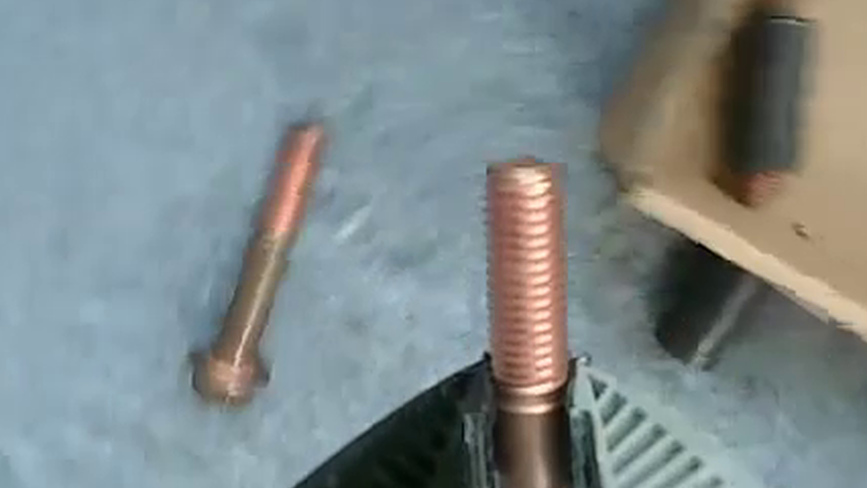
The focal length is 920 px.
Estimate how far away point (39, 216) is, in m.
0.23
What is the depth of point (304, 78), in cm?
22.3
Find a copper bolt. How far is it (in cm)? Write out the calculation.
Location: (230, 367)
Endpoints: (222, 404), (283, 140)
Span in the image = √((283 - 222)² + (404 - 140)²) = 271 px
Actual span ≈ 6.9 cm
Depth = focal length × actual span / span in the image = 920 × 6.9 / 271 = 23.4 cm
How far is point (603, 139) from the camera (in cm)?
23.1
